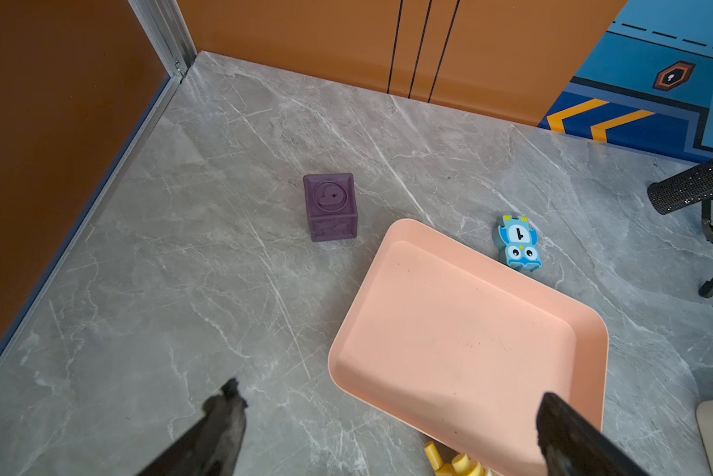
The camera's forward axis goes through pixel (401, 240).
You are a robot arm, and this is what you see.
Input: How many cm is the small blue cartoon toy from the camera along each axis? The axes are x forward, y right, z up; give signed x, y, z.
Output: (39.1, 15.7, 0.5)
